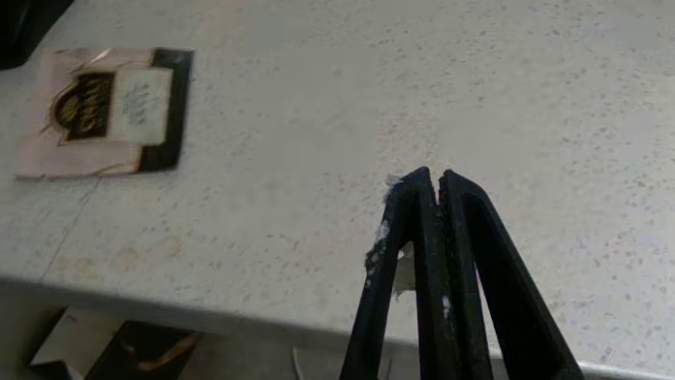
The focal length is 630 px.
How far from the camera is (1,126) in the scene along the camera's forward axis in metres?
0.381

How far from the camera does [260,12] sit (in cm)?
41.1

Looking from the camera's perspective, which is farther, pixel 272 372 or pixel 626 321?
pixel 272 372

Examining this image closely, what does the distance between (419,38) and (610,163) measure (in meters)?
0.138

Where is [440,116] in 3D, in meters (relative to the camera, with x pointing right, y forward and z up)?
(0.059, 0.356, 0.042)

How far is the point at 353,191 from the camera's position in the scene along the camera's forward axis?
13.21 inches

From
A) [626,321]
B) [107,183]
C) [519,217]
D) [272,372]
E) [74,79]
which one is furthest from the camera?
[272,372]

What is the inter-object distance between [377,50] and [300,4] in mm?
65

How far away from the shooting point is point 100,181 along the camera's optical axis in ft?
1.159

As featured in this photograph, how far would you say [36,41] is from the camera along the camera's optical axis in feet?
1.347

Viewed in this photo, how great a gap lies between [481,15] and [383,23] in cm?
6.3

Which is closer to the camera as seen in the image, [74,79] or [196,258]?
[196,258]

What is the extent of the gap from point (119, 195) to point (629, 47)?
0.312 m

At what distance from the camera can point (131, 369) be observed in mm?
1005

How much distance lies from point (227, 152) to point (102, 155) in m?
0.071

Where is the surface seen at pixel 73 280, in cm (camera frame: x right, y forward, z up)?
(-13.5, 32.4, -4.6)

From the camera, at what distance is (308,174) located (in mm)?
344

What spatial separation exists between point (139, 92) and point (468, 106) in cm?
19.3

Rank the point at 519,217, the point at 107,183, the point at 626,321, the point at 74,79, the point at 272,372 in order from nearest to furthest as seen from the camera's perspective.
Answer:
the point at 626,321 → the point at 519,217 → the point at 107,183 → the point at 74,79 → the point at 272,372

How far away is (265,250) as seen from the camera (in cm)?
32.3

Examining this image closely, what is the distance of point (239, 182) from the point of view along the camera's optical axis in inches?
13.58

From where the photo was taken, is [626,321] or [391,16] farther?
[391,16]

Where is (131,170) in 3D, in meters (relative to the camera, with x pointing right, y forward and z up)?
(-0.114, 0.354, 0.011)
